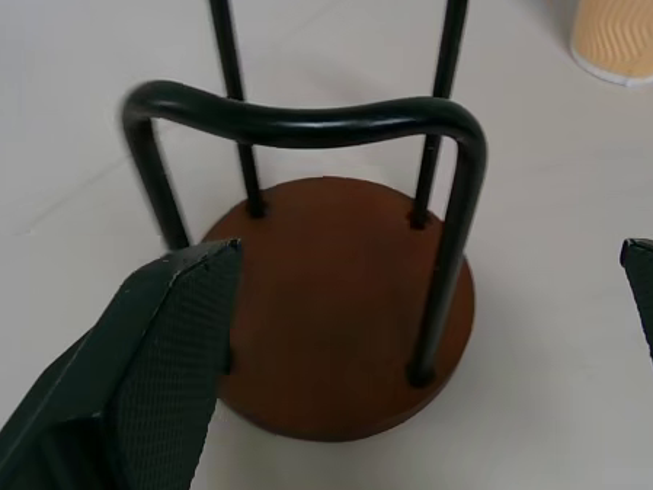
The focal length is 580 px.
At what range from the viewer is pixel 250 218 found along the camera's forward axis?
0.218 meters

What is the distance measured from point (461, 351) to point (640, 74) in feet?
0.624

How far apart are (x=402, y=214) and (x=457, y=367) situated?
0.060 m

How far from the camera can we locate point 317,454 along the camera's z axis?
18.1cm

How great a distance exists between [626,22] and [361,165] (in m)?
0.144

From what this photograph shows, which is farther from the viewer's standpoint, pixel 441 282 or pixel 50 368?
pixel 441 282

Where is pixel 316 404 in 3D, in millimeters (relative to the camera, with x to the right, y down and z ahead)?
(-3, 48, 175)

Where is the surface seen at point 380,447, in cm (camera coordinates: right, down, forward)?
(1.7, 6.3, 18.1)

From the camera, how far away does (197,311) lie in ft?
0.277

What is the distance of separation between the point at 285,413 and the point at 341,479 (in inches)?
1.04

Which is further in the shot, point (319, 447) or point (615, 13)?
point (615, 13)

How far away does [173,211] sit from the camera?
0.125 m

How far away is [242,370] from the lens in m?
0.182

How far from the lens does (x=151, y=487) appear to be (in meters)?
0.070

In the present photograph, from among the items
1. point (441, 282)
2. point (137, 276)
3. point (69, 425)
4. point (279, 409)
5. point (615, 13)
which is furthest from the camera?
point (615, 13)

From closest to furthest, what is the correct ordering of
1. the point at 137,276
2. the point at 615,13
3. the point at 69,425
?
the point at 69,425, the point at 137,276, the point at 615,13

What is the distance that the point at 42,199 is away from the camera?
247mm

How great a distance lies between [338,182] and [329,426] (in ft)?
0.318

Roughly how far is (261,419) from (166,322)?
0.358 feet

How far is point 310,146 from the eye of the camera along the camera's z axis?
0.089 meters

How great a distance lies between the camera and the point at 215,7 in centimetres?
15.3

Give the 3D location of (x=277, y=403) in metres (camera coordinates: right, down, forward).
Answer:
(-0.014, 0.047, 0.176)
